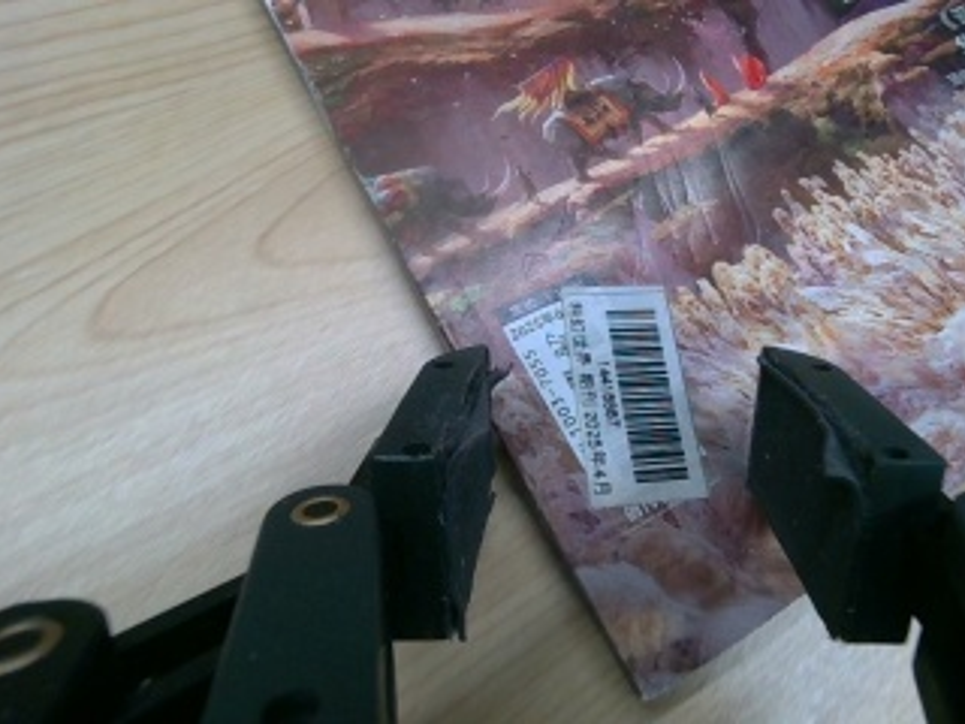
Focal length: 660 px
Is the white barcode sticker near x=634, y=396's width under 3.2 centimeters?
Yes
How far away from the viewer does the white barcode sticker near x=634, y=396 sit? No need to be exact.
10 centimeters
